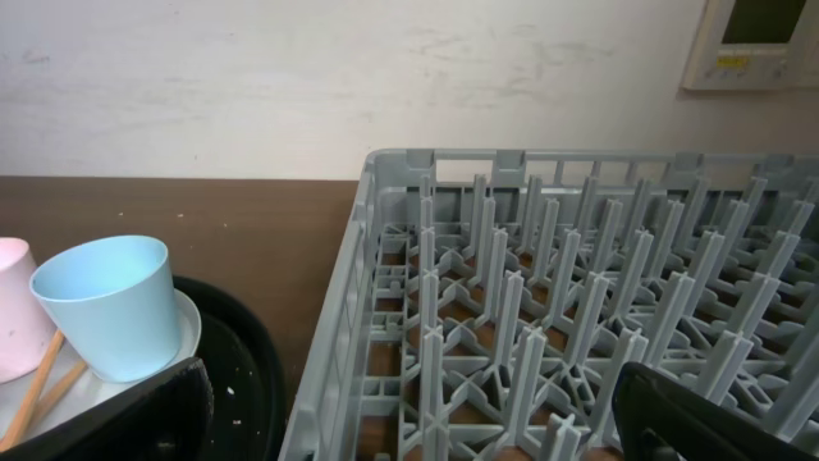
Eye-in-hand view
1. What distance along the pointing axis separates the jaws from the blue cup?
14.3 cm
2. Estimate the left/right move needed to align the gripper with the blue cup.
left: 17.5 cm
